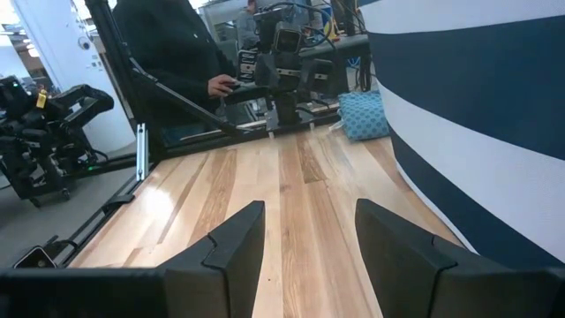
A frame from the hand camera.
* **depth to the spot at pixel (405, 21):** 24 cm
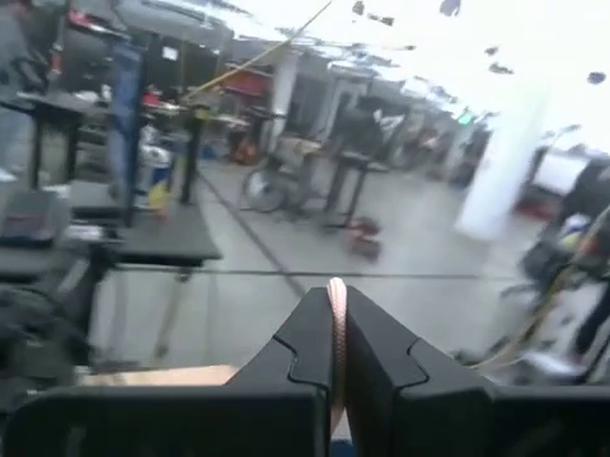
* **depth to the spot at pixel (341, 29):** 404 cm
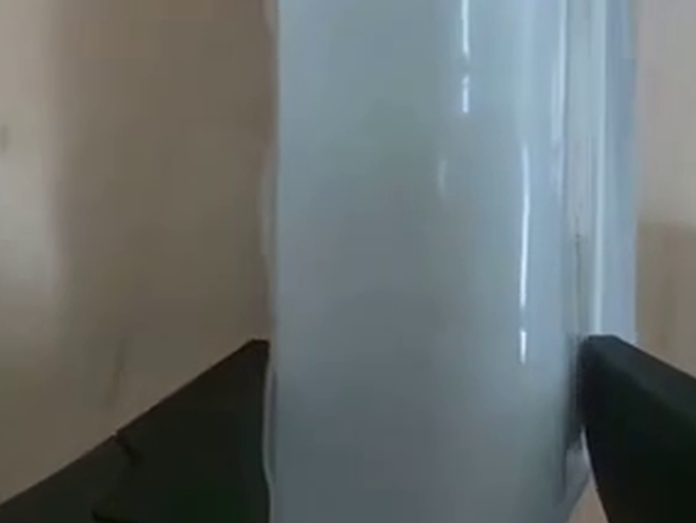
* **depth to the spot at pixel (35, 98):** 11 cm
